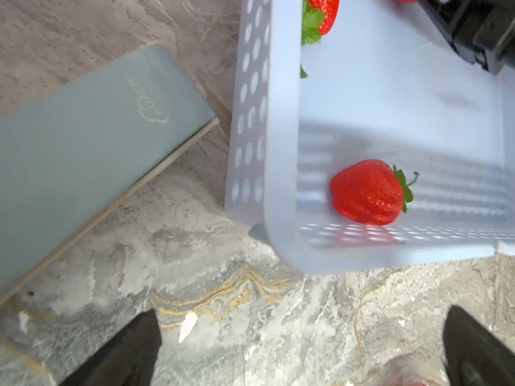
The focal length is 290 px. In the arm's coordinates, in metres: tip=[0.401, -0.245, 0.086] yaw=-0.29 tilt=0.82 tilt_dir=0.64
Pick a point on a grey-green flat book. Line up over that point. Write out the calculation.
Grey-green flat book: pixel (23, 167)
Spot straight below the gripper: (226, 277)
Error right in the image ≈ -0.075 m
Error up in the image ≈ 0.043 m
Image right, in the arm's axes = (cos(yaw), sin(yaw)) = (cos(-0.29), sin(-0.29)) = (0.958, -0.286)
Image up, in the arm's axes = (-sin(yaw), cos(yaw)) = (0.286, 0.958)
Move = error right × image right + error up × image up = -0.075 × (0.958, -0.286) + 0.043 × (0.286, 0.958) = (-0.060, 0.063) m
Goal = tip + move = (0.401, -0.245) + (-0.060, 0.063) = (0.341, -0.182) m
Distance to move = √((-0.060)² + 0.063²) = 0.087 m
Lined up to begin with (within 0.02 m)? 0.087 ≥ 0.02, so no
